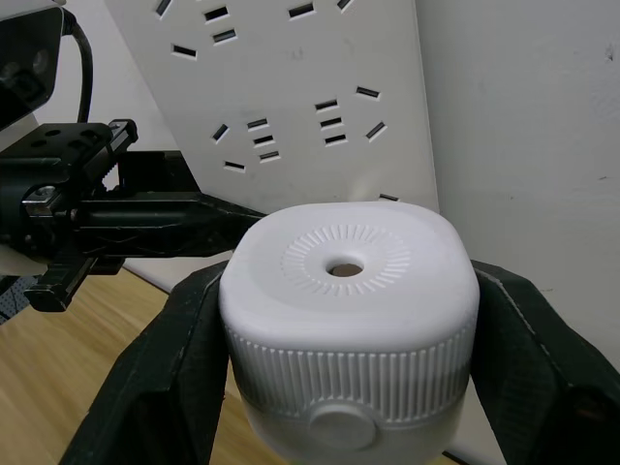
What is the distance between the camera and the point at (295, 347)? 6.7 centimetres
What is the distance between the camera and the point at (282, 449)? 8.1 centimetres
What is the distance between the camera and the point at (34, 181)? 12.7 centimetres
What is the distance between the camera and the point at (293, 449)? 8.0 centimetres
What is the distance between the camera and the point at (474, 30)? 11.4 centimetres
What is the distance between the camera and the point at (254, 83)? 11.2 centimetres
